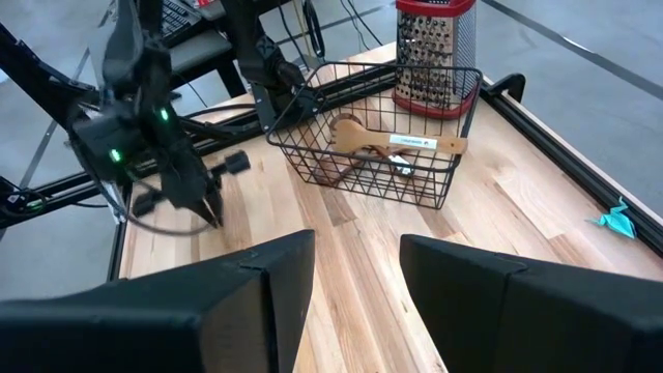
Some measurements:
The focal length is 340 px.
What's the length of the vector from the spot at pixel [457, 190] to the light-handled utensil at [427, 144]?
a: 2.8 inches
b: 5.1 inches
b
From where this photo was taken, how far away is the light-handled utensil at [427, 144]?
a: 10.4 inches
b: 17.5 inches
b
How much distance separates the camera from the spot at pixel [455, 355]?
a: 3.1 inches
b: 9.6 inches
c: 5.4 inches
a
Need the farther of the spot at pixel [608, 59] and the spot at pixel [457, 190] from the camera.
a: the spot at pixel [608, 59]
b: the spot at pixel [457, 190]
a
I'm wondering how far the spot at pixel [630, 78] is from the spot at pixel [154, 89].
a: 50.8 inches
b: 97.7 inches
b
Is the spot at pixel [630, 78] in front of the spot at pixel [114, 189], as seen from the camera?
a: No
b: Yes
a
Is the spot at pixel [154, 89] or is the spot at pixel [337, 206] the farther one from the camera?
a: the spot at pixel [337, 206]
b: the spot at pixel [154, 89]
a
